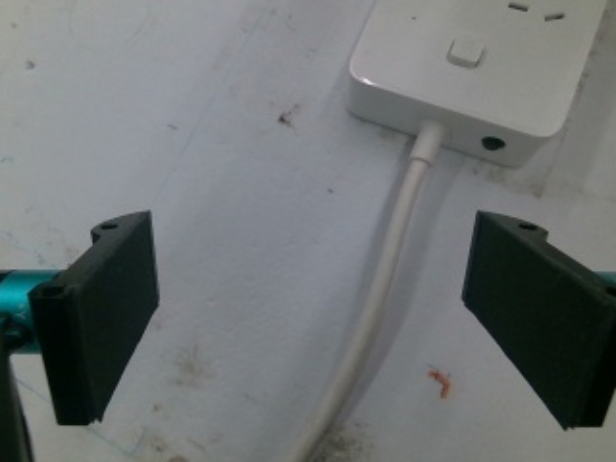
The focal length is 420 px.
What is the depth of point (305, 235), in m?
0.19
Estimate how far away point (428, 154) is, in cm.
17.3
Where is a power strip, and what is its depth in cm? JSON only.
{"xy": [470, 64], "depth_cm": 16.4}
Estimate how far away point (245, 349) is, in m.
0.18
